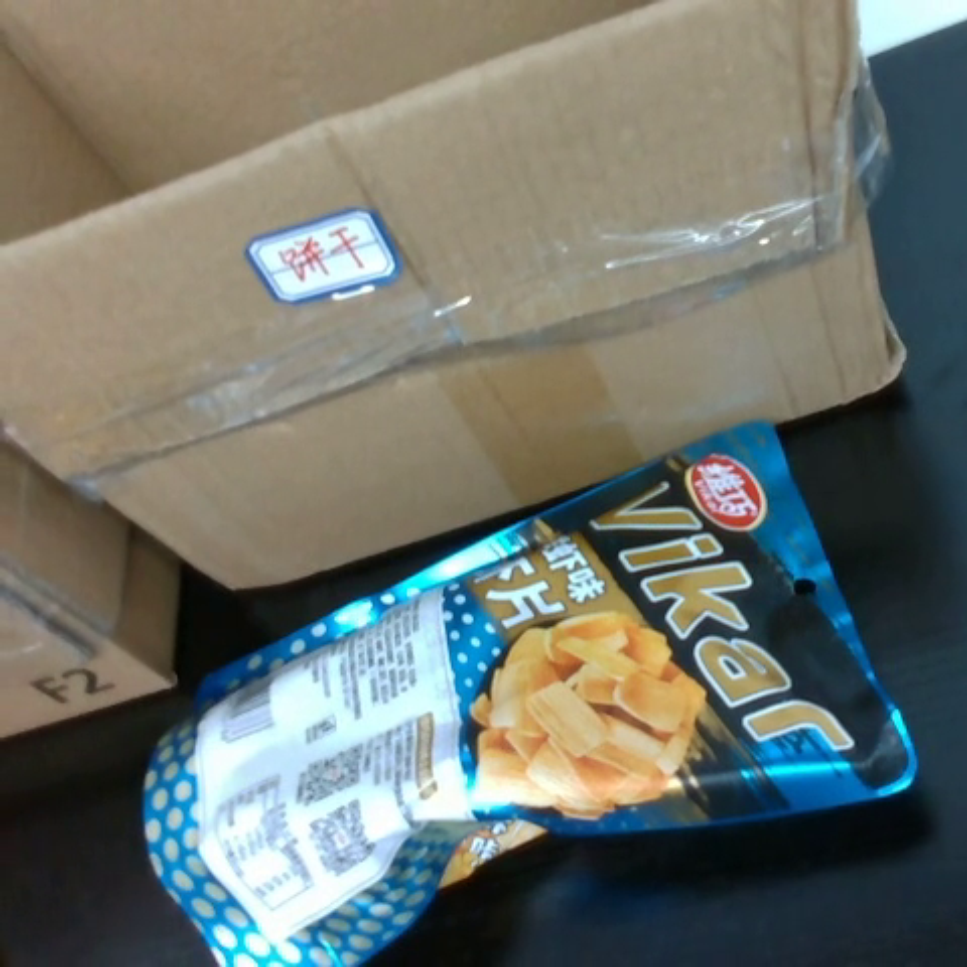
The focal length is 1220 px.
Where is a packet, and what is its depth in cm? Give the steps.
Position in the image: (633, 663)
Opposite edges: (172, 894), (841, 598)
Apparent span = √((841 − 172)² + (894 − 598)²) = 732 px
True span ≈ 22.7 cm
Distance = focal length × true span / apparent span = 1220 × 22.7 / 732 = 37.8 cm
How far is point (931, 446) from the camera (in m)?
0.441
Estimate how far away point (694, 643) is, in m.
0.385
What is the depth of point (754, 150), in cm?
34.5
